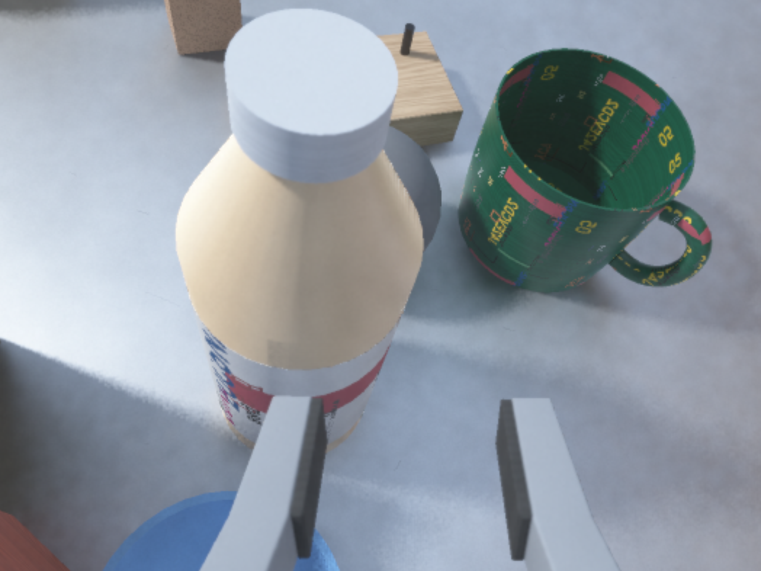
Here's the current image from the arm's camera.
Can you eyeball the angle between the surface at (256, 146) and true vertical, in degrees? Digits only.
0
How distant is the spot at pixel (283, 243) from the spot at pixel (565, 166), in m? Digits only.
0.24
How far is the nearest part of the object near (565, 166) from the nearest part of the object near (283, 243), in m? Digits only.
0.07
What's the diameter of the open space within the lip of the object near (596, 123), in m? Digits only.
0.08
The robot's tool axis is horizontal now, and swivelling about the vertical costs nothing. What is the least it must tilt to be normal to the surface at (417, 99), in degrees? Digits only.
90
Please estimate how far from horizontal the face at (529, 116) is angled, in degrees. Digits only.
87
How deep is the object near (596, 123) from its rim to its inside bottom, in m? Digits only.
0.07
